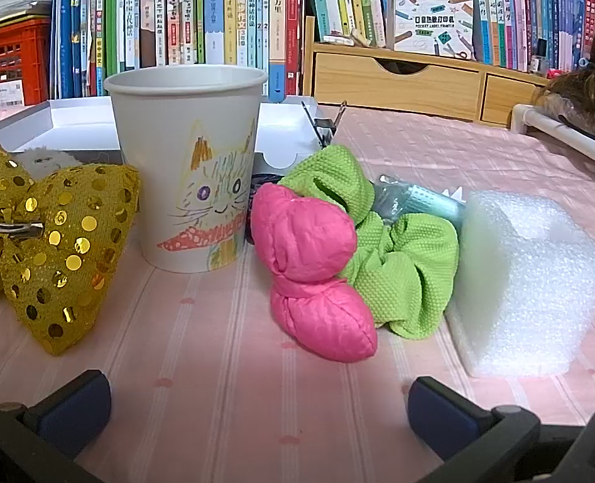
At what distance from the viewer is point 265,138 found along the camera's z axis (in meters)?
0.433

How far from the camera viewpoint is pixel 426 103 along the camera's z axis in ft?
2.006

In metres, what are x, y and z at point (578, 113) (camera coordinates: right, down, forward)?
(0.321, -0.149, 0.451)

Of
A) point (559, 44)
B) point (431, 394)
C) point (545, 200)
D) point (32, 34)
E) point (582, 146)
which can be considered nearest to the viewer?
point (431, 394)

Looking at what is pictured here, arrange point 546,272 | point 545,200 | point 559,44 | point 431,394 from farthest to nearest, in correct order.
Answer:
point 559,44 → point 545,200 → point 546,272 → point 431,394

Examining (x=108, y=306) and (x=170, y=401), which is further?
(x=108, y=306)

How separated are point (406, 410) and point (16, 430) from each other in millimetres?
122

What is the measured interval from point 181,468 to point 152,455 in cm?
1.0

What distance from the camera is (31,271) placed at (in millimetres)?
158

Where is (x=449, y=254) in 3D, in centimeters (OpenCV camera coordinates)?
(6.1, 0.5, 18.2)

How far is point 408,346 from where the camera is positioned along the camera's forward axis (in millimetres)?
180

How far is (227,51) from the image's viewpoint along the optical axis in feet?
2.074

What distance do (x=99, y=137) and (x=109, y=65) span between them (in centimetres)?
25.3

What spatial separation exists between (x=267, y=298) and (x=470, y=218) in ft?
0.307

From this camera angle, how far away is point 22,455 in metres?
0.063

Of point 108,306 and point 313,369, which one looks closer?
point 313,369

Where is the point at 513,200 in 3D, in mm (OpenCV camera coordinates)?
(90, -18, 180)

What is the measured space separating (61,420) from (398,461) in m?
0.097

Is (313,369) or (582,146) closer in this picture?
(313,369)

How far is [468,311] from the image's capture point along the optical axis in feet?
0.568

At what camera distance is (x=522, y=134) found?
0.557 metres

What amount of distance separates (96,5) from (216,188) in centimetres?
52.9

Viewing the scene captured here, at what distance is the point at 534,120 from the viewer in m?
0.547
